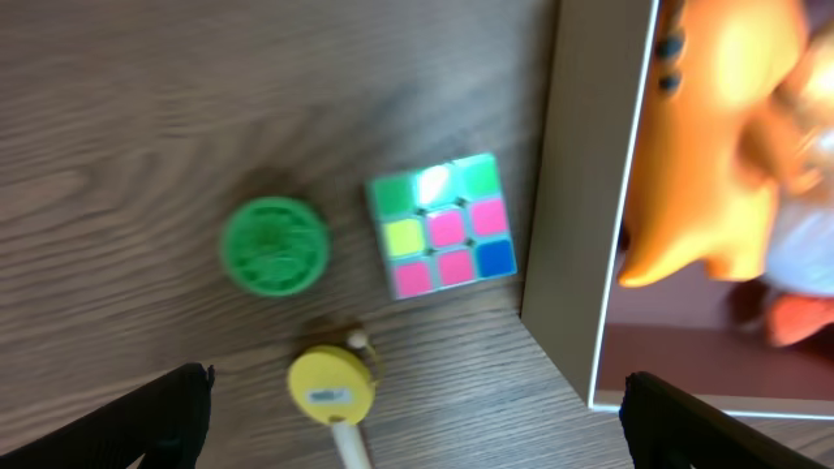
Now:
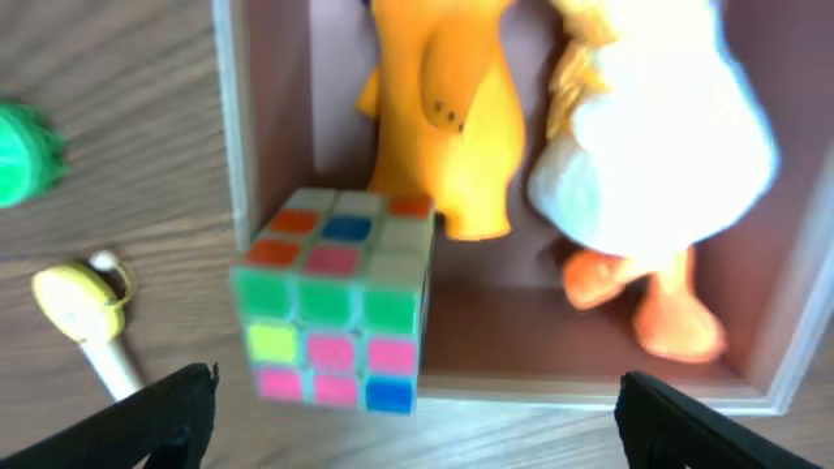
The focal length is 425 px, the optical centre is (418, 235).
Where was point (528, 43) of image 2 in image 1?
hidden
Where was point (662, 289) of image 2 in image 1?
out of view
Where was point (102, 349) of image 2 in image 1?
[349, 429]
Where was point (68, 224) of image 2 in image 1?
[318, 307]
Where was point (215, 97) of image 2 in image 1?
hidden
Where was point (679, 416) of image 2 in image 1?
on the gripper
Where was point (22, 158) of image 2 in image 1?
[319, 247]
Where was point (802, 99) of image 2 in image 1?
out of view
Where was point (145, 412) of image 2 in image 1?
on the gripper
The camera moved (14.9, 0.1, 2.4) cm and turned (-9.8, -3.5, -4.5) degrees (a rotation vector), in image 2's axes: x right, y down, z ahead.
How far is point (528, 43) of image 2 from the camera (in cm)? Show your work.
Match in image 1: hidden, so can't triangulate
Depth ~ 19.4 cm
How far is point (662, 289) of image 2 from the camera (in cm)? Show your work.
Match in image 1: out of view, so can't triangulate
Depth ~ 17.8 cm
